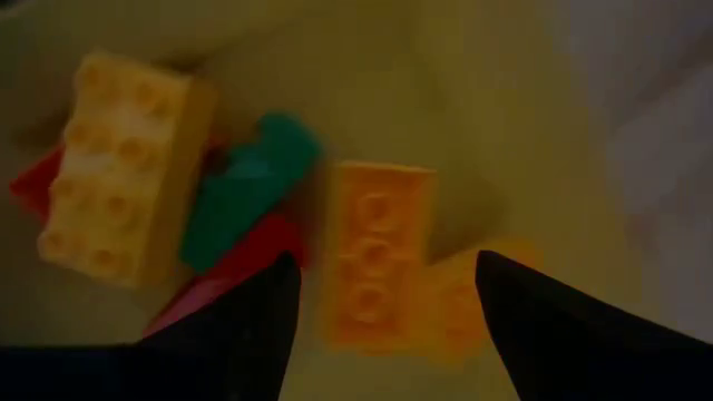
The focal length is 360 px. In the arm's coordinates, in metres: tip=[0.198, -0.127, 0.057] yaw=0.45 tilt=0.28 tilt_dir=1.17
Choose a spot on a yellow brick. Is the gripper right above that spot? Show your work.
Yellow brick: at (117, 167)
Spot straight below the gripper: (377, 250)
Error right in the picture ≈ -0.078 m
Error up in the picture ≈ 0.030 m
Picture right, in the arm's axes = (cos(yaw), sin(yaw)) = (cos(0.45), sin(0.45)) = (0.900, 0.435)
Picture up, in the arm's axes = (-sin(yaw), cos(yaw)) = (-0.435, 0.900)
Move = error right · picture right + error up · picture up = -0.078 · (0.900, 0.435) + 0.030 · (-0.435, 0.900) = (-0.083, -0.007) m
Goal = tip + move = (0.198, -0.127) + (-0.083, -0.007) = (0.115, -0.134) m
Length of the move = √((-0.083)² + (-0.007)²) = 0.083 m
Lined up (within 0.02 m)? 0.083 ≥ 0.02, so no
